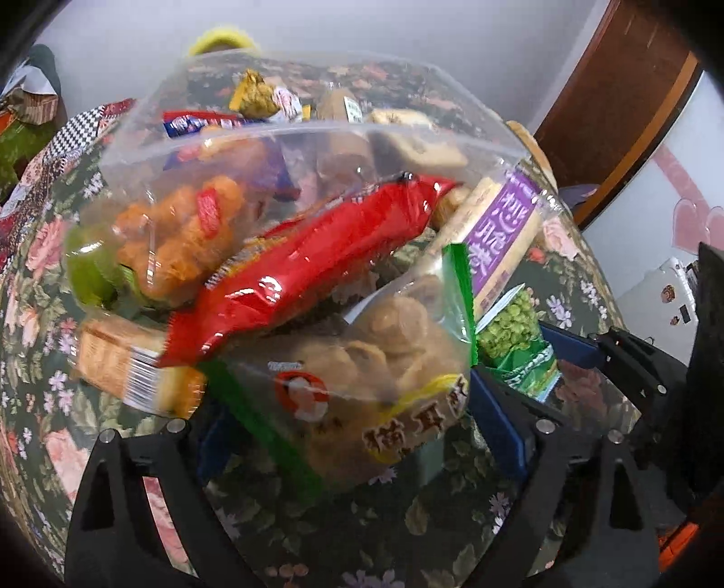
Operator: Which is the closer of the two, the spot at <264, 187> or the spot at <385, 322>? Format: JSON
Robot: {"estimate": "spot at <385, 322>"}
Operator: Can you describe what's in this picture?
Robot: A black gripper is holding a packet of snacks above a dark floral tablecloth, with a clear plastic bin and other packaged snacks around it.
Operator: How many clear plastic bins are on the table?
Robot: Just one
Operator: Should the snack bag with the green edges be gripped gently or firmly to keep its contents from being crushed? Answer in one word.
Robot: Gently
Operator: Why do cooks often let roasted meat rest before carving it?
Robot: Resting helps the meat hold on to more of its juices when it is cut.
